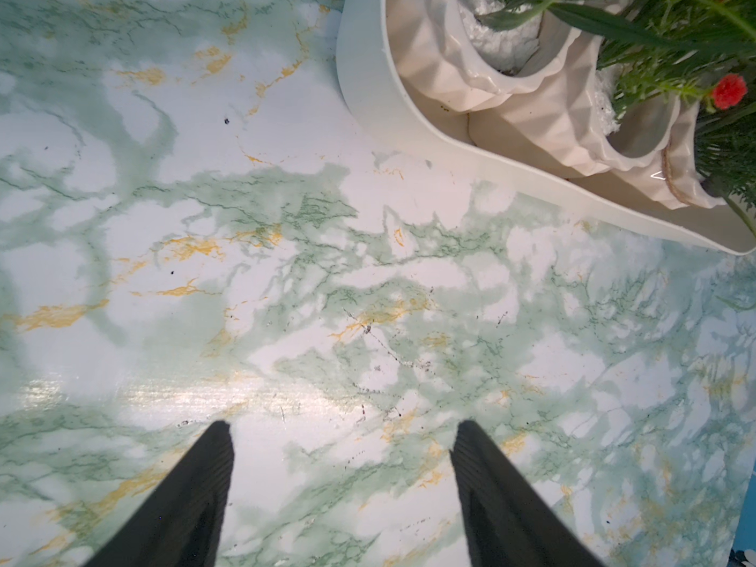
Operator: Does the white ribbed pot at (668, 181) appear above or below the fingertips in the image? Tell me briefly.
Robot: In the image, the white ribbed pot at (668, 181) is above the fingertips.
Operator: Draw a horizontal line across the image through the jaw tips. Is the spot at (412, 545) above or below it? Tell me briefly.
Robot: The spot at (412, 545) appears below the jaw tips in the image.
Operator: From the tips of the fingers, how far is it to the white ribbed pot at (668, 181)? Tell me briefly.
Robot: About 26.9 centimeters straight-line.
